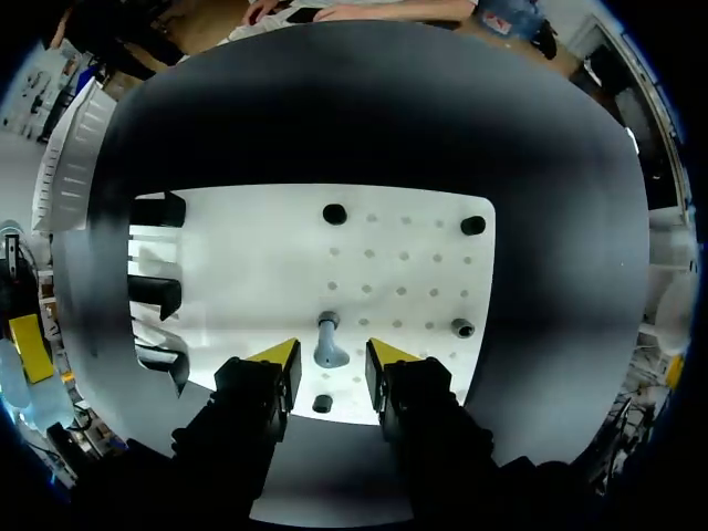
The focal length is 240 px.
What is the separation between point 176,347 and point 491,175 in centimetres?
27.6

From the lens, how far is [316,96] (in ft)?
0.46

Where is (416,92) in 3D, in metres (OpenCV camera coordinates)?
(0.055, -0.121, 0.133)

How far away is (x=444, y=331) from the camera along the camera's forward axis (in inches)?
5.03

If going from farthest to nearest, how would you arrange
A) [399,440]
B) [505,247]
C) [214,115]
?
[214,115], [505,247], [399,440]

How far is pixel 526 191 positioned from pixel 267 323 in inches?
7.96

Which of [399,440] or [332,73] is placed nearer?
[399,440]

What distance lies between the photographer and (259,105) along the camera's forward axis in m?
0.15

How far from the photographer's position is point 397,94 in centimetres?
13.5

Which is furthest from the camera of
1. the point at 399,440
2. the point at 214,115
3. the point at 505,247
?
the point at 214,115

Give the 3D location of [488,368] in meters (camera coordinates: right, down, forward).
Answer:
(0.106, 0.080, 0.131)

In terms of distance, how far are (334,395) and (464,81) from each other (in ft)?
0.83

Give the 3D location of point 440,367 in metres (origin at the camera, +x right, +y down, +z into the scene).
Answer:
(0.039, 0.043, 0.079)

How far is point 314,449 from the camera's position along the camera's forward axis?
0.15 m

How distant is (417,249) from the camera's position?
0.13 meters

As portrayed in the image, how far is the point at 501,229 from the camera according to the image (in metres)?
0.13

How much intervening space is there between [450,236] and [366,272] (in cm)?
5.4

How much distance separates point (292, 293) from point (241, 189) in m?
0.08

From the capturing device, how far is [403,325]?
13.0 centimetres

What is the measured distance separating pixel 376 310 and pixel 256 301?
2.94 inches

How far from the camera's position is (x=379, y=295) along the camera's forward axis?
0.431ft

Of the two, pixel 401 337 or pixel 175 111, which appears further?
pixel 175 111
